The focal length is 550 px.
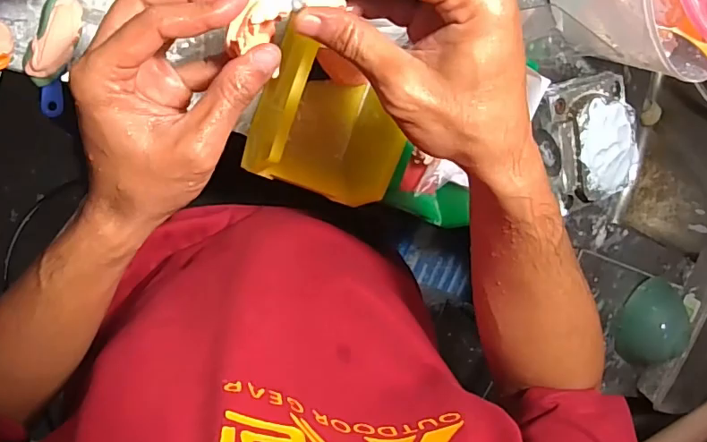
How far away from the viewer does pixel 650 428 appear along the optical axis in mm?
764

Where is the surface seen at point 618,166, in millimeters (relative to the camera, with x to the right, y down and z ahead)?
(280, -51, 522)

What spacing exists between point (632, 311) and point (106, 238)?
70.7cm

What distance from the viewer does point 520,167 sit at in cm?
26.6

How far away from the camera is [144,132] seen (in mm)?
240

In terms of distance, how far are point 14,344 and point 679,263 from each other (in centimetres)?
87.3

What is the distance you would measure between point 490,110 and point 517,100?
0.02m

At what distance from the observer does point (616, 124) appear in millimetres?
506

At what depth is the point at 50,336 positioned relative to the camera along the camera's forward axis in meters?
0.29

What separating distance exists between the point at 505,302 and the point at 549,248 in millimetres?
56

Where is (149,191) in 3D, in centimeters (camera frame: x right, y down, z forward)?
(-9.7, -1.4, 25.1)

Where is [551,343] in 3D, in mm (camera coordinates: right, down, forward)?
(136, 80, 345)

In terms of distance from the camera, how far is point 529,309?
1.093 ft

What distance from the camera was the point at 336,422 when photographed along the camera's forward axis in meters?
0.28

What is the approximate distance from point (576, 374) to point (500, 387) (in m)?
0.07

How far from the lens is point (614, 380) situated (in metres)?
0.79

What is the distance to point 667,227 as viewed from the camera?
0.94 m
